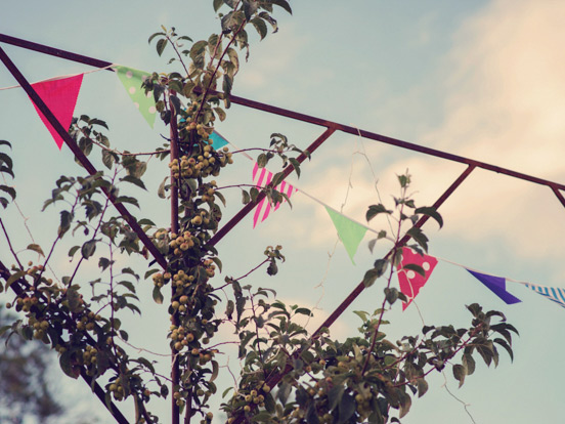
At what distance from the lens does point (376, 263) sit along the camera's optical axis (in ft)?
7.26

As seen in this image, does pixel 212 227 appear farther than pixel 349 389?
Yes

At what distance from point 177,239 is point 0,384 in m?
0.80

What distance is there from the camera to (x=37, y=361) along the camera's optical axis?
255 centimetres

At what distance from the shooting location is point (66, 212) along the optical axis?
2.38 m

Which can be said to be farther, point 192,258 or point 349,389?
point 192,258

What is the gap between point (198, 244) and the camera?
2825mm

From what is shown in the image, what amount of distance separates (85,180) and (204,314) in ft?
2.31

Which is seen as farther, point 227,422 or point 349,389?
point 227,422

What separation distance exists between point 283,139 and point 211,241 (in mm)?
538

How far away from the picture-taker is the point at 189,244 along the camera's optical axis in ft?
9.09

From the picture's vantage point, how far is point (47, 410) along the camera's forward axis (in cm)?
241

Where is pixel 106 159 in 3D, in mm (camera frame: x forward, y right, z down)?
(3045, -709, -213)

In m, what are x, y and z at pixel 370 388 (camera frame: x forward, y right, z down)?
(2.33, 0.27, 0.55)

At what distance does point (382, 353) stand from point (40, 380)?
123 cm

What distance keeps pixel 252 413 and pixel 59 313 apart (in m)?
0.77

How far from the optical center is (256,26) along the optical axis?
281cm

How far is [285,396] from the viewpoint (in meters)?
2.43

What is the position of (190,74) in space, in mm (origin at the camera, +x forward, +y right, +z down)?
(3017, -367, -551)

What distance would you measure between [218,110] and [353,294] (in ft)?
3.02

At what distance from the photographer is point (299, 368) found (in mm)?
2473
